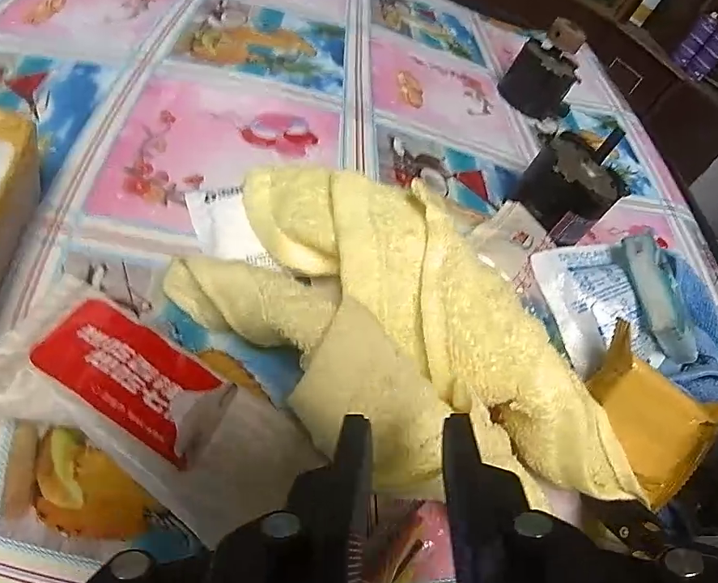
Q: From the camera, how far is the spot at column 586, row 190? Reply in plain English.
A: The camera is 10.6 inches from the spot at column 586, row 190.
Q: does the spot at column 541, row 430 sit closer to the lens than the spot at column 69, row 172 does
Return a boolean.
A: True
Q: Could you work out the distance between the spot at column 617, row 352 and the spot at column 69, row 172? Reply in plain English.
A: Straight line: 10.8 inches.
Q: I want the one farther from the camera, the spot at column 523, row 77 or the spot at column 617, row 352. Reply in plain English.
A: The spot at column 523, row 77 is farther.
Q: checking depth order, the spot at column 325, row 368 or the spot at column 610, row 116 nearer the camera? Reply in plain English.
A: The spot at column 325, row 368 sits closer.
